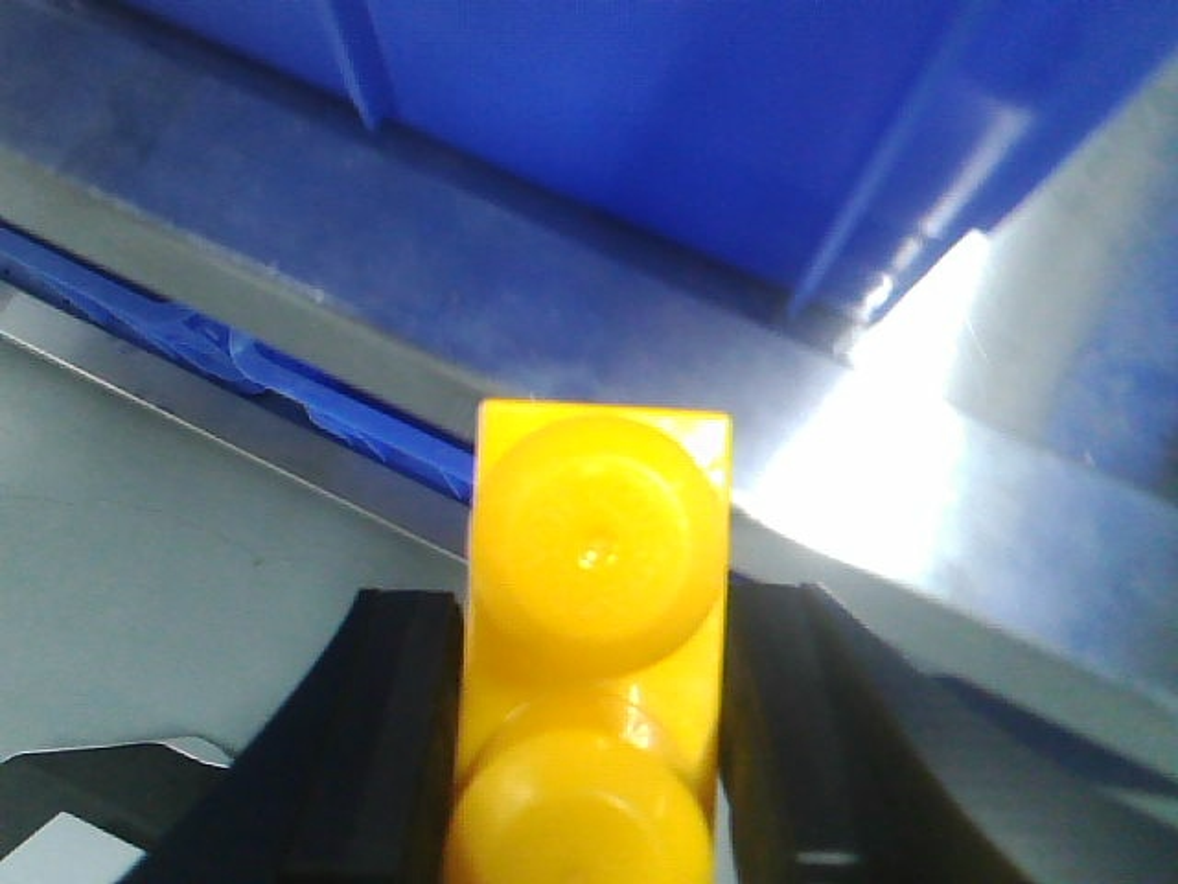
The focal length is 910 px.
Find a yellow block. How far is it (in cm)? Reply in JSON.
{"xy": [599, 628], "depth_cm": 9.2}
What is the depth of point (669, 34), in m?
0.143
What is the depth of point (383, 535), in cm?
105.4
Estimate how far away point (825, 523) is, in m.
0.178
